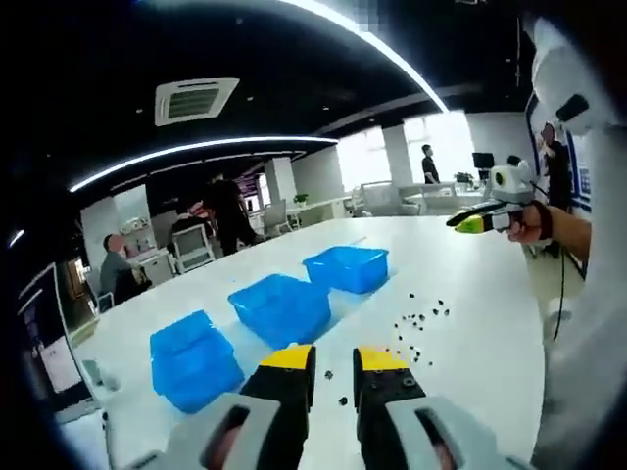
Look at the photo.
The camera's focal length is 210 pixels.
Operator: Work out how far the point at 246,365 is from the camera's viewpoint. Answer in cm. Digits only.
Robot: 25
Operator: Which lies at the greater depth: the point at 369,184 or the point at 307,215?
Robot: point at 307,215
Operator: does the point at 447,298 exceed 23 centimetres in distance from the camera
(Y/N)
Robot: Y.
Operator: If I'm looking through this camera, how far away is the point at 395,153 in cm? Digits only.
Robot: 444
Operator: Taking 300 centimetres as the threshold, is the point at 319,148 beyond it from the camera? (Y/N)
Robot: Y.
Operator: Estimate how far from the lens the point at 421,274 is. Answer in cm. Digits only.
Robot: 41
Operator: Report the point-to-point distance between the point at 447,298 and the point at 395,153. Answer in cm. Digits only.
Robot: 507
